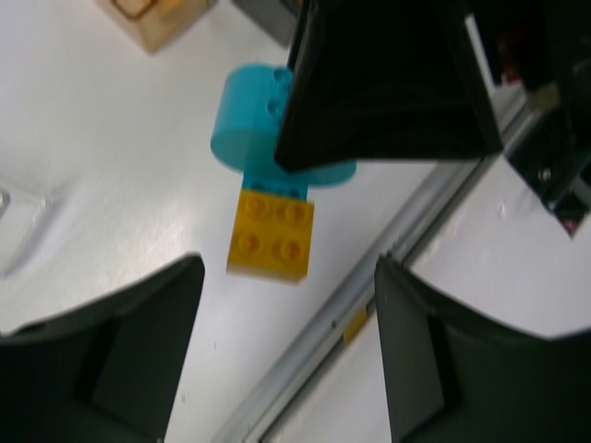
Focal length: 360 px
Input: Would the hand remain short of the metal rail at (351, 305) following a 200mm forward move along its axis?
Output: No
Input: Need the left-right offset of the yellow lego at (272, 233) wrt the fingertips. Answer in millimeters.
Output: Best guess: 3mm to the left.
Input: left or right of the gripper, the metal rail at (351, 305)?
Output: Right!
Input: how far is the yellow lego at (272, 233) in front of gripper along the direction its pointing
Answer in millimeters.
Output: Something like 6mm.
